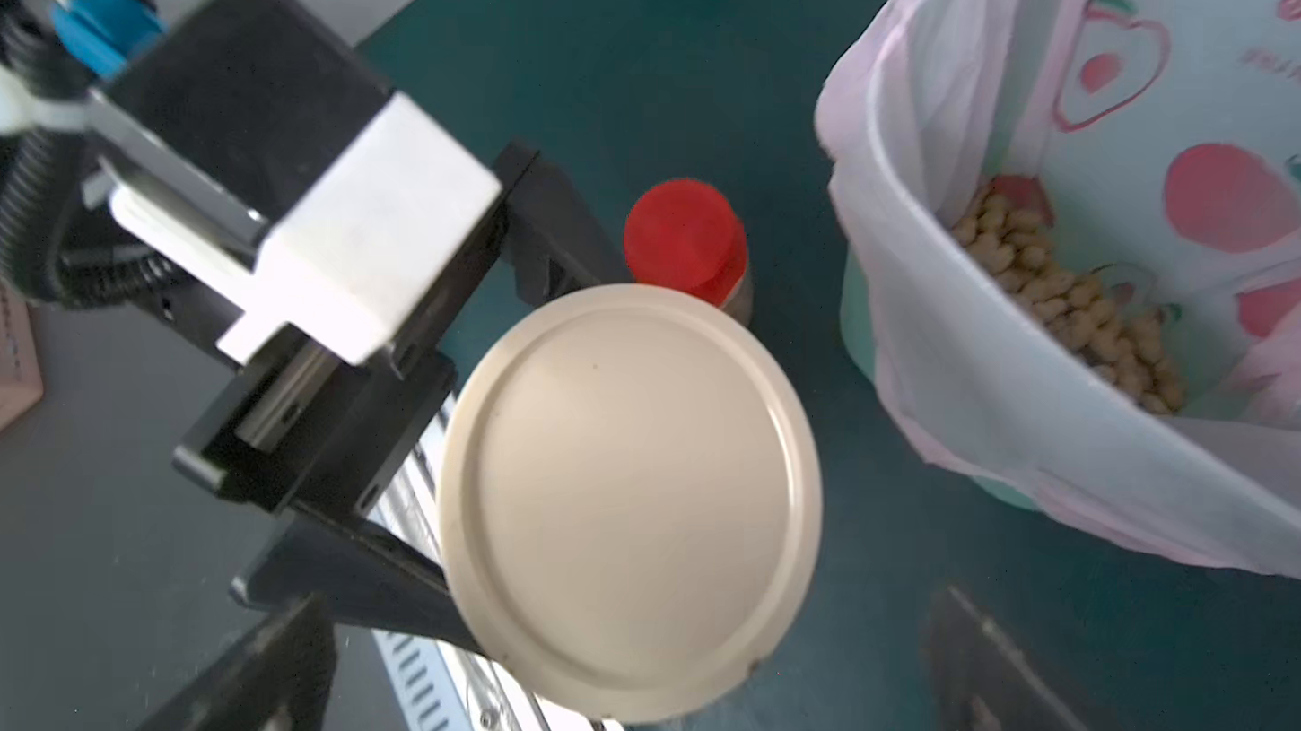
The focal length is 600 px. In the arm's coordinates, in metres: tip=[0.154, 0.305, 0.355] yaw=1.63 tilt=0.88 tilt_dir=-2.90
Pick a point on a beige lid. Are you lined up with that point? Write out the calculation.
Beige lid: at (628, 498)
Spot straight below the gripper: (647, 616)
Gap right in the image ≈ -0.003 m
Gap up in the image ≈ 0.019 m
Image right, in the arm's axes = (cos(yaw), sin(yaw)) = (cos(1.63), sin(1.63)) = (-0.059, 0.998)
Image up, in the arm's axes = (-sin(yaw), cos(yaw)) = (-0.998, -0.059)
Move = gap right * image right + gap up * image up = -0.003 * (-0.059, 0.998) + 0.019 * (-0.998, -0.059) = (-0.019, -0.004) m
Goal = tip + move = (0.154, 0.305) + (-0.019, -0.004) = (0.135, 0.301) m
Distance to move = sqrt((-0.019)^2 + (-0.004)^2) = 0.019 m
Lined up (within 0.02 m)? 0.019 < 0.02, so yes
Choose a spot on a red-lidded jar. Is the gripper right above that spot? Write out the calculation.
Red-lidded jar: at (685, 242)
Spot straight below the gripper: (647, 616)
Gap right in the image ≈ -0.009 m (measured parallel to the ground, though from here the point appears right of the landing spot)
Gap up in the image ≈ 0.164 m
Image right, in the arm's axes = (cos(yaw), sin(yaw)) = (cos(1.63), sin(1.63)) = (-0.059, 0.998)
Image up, in the arm's axes = (-sin(yaw), cos(yaw)) = (-0.998, -0.059)
Move = gap right * image right + gap up * image up = -0.009 * (-0.059, 0.998) + 0.164 * (-0.998, -0.059) = (-0.163, -0.019) m
Goal = tip + move = (0.154, 0.305) + (-0.163, -0.019) = (-0.009, 0.286) m
Distance to move = sqrt((-0.163)^2 + (-0.019)^2) = 0.164 m
Lined up (within 0.02 m)? 0.164 >= 0.02, so no
